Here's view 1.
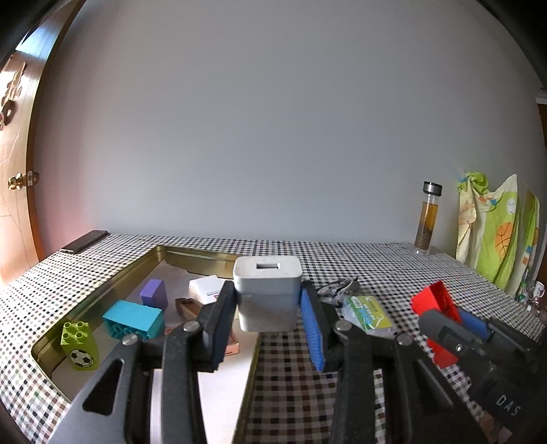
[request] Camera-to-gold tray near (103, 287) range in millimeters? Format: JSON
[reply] {"answer_mm": 189}
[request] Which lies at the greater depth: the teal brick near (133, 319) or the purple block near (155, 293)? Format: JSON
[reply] {"answer": "purple block"}
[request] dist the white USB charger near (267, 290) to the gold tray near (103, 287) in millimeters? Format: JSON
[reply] {"answer_mm": 218}
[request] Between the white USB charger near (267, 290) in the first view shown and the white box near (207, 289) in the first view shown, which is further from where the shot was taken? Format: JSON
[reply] {"answer": "white box"}
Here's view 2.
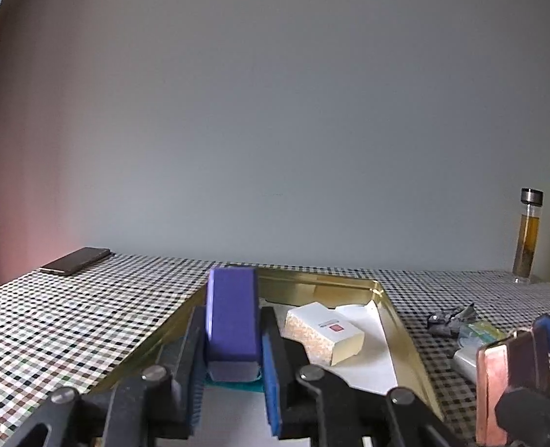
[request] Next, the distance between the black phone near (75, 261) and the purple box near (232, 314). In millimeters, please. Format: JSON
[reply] {"answer_mm": 495}
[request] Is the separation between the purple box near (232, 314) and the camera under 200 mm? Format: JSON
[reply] {"answer": true}
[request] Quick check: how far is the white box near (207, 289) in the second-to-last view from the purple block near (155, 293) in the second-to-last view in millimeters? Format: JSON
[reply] {"answer_mm": 67}
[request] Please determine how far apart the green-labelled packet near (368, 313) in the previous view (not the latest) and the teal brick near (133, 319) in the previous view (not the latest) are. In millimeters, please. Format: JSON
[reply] {"answer_mm": 270}
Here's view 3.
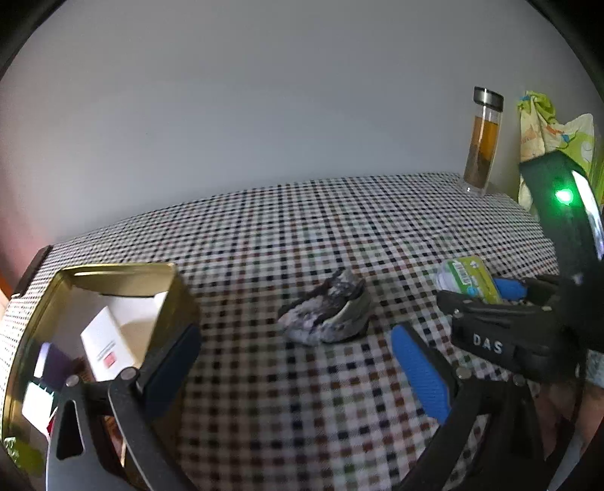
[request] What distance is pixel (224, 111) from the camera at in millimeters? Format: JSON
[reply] {"answer_mm": 287}
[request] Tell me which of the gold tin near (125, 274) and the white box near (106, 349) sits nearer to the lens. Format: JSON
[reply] {"answer": "white box"}
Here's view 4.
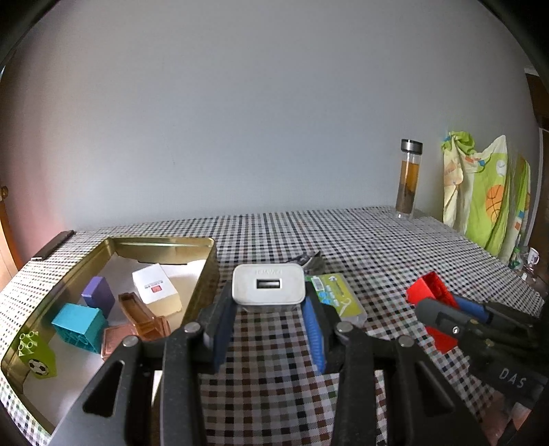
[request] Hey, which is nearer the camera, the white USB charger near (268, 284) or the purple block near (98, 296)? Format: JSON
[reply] {"answer": "white USB charger"}
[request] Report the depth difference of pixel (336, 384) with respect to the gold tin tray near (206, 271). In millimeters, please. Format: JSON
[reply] {"answer_mm": -79}
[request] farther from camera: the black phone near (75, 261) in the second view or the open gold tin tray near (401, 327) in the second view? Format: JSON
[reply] {"answer": "black phone"}
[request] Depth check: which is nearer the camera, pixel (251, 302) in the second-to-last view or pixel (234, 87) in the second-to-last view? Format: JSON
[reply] {"answer": "pixel (251, 302) in the second-to-last view"}
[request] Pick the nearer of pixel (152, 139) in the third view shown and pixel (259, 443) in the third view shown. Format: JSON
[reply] {"answer": "pixel (259, 443) in the third view shown"}
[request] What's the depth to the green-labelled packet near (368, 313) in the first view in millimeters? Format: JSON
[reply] {"answer_mm": 228}
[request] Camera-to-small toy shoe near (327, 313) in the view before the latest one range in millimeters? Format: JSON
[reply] {"answer_mm": 145}
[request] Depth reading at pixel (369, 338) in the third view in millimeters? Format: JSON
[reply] {"answer_mm": 161}
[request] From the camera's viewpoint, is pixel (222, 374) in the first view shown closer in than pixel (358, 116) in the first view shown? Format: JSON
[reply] {"answer": true}
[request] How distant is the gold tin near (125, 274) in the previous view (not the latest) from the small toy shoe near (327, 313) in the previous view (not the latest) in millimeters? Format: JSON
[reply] {"answer_mm": 182}
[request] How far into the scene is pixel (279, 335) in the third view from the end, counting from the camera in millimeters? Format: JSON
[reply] {"answer_mm": 96}
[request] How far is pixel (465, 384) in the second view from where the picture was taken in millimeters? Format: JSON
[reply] {"answer_mm": 211}
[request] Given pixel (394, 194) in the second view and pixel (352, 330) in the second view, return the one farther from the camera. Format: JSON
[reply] {"answer": "pixel (394, 194) in the second view"}
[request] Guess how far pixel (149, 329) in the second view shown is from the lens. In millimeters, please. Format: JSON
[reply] {"answer_mm": 287}
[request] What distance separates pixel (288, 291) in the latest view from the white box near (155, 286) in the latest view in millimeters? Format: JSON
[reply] {"answer_mm": 168}
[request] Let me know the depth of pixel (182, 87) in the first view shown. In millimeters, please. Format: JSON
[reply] {"answer_mm": 423}
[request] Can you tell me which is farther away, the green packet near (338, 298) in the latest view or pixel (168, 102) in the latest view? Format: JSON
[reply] {"answer": "pixel (168, 102) in the latest view"}
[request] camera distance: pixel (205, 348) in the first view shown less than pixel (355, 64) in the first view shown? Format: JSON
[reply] {"answer": true}
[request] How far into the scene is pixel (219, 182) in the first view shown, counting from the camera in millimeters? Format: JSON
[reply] {"answer_mm": 509}
